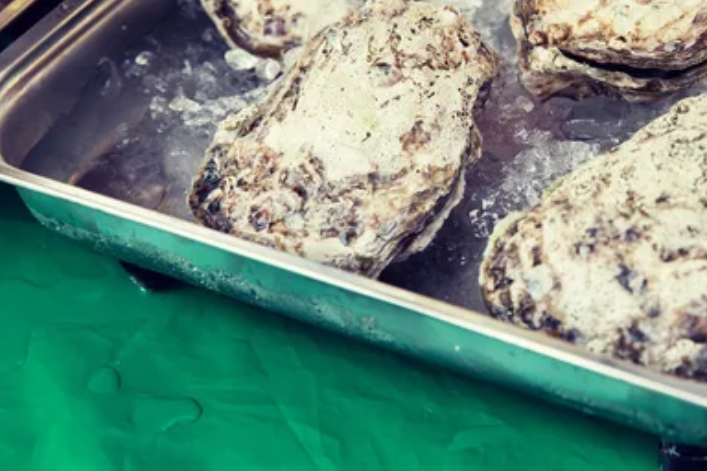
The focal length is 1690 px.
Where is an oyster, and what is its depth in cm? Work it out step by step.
Pixel: (356, 138)
Edge pixels: (234, 234), (477, 35)
Size in pixels = sqrt((477 - 234)**2 + (234 - 35)**2) = 314 px
Real size ~ 9.7 cm
Depth = focal length * real size / size in pixels = 1690 * 9.7 / 314 = 52.2 cm
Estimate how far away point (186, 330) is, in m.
0.568
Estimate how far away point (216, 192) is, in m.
0.525
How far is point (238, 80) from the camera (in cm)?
61.6
